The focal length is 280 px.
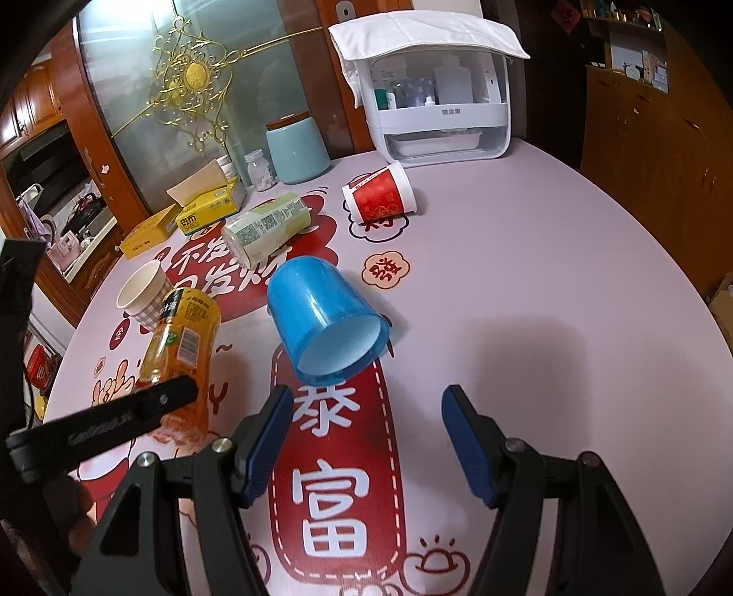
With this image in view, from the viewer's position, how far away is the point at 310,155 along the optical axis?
463 mm

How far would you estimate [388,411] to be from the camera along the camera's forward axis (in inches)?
7.52

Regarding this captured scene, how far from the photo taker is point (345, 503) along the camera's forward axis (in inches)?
6.03

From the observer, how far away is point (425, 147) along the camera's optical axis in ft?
1.374

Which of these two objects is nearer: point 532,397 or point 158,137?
point 532,397

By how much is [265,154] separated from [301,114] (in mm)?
178

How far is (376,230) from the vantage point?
1.095 ft

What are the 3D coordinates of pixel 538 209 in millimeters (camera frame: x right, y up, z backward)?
(235, 146, -312)

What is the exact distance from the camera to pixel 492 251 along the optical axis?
27.4cm

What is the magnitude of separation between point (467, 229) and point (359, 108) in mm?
408

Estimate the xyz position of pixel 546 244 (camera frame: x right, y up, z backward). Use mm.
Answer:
(206, 82, -268)

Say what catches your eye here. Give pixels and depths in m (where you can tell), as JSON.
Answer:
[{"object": "white-labelled bottle", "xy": [266, 229], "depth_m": 0.308}, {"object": "small glass jar", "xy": [261, 172]}, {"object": "white organiser box", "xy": [440, 110], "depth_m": 0.344}, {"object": "pale blue canister", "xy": [298, 147], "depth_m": 0.442}, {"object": "blue plastic cup", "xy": [323, 317], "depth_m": 0.176}, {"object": "red paper cup", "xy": [380, 193], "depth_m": 0.303}]

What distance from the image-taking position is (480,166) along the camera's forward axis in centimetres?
41.6

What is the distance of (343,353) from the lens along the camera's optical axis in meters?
0.209

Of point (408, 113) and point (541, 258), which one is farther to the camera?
point (408, 113)

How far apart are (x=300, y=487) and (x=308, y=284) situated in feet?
0.480

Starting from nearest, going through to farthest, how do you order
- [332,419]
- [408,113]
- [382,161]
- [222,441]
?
[222,441] < [332,419] < [408,113] < [382,161]

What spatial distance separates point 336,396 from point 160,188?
0.758 metres
